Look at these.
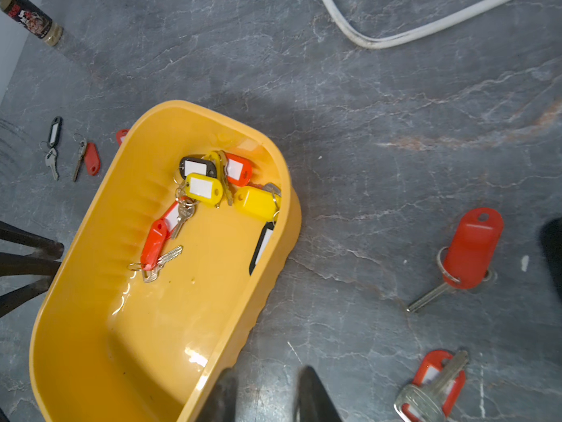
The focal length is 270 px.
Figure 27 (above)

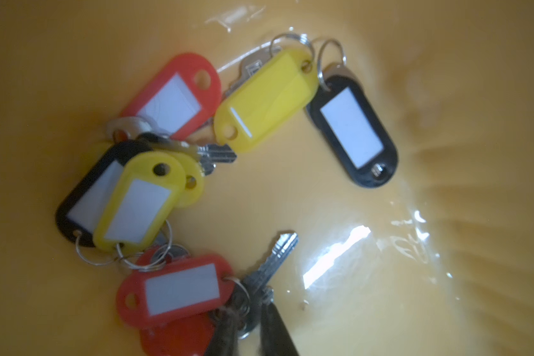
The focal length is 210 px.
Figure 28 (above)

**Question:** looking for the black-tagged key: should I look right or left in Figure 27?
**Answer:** Left.

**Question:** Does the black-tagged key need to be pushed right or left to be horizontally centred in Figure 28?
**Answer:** Right.

